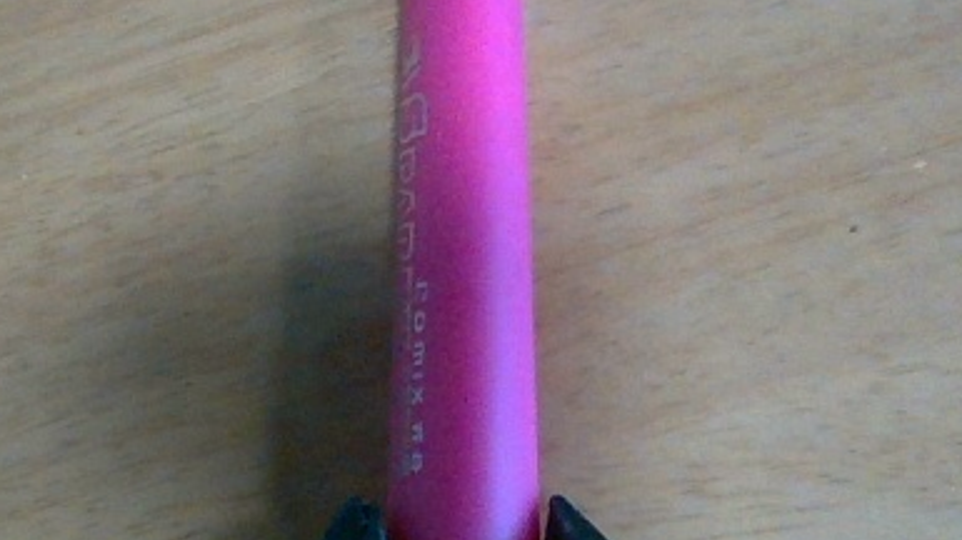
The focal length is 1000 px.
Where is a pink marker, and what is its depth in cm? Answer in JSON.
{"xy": [466, 236], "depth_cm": 10.7}
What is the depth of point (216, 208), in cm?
12.9
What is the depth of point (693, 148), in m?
0.12
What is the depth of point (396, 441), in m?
0.10
